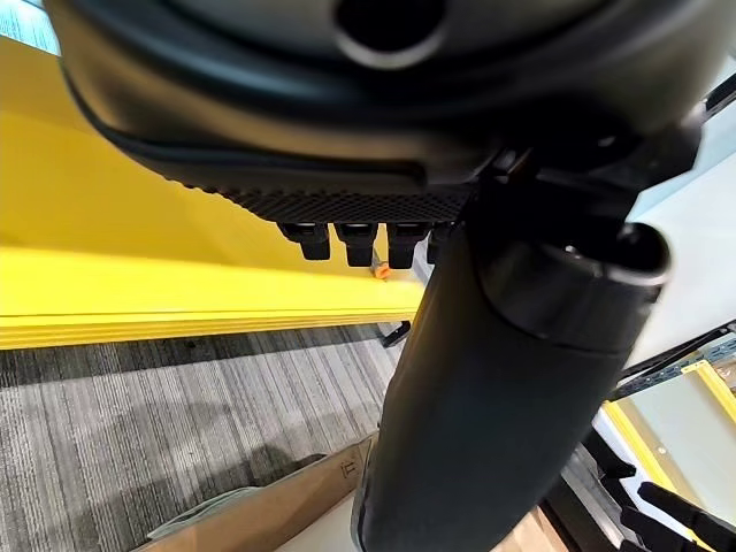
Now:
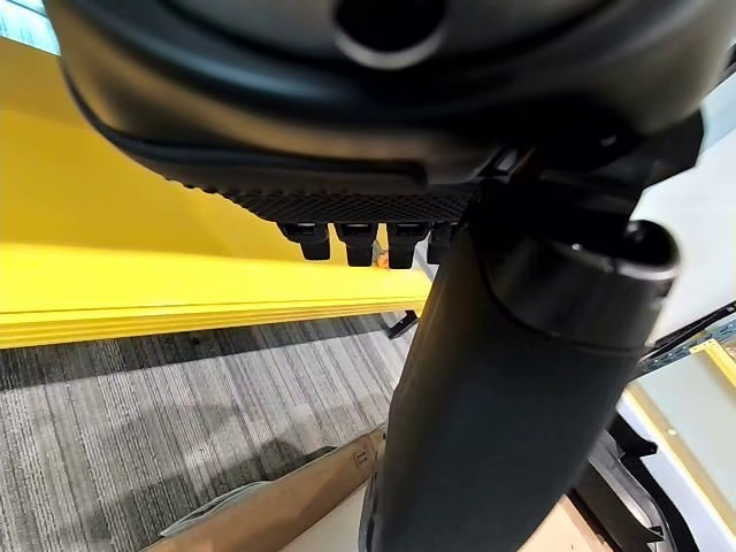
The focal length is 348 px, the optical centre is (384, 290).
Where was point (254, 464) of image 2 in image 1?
[243, 469]
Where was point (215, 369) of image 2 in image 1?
[209, 373]
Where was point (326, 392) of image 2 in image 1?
[318, 399]
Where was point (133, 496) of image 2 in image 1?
[122, 497]
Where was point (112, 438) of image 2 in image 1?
[104, 439]
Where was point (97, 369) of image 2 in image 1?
[92, 370]
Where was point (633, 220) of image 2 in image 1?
on the gripper
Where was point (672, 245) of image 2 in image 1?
on the gripper
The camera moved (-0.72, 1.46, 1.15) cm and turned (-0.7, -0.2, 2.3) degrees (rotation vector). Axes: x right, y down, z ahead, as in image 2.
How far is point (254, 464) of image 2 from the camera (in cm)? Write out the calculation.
Same point in image 1: (243, 469)
Lens distortion: small
With the camera's turn undone = (243, 469) rotated by (0.7, 0.2, -2.3) degrees = (252, 469)
Parallax in y = 469 - 464 = 5 px, too small to triangulate
Estimated depth ~ 65.5 cm
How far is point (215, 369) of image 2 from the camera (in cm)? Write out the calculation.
Same point in image 1: (209, 373)
Lens distortion: small
With the camera's turn undone = (209, 373) rotated by (0.7, 0.2, -2.3) degrees = (214, 375)
Parallax in y = 375 - 369 = 6 px, too small to triangulate
Estimated depth ~ 68.2 cm
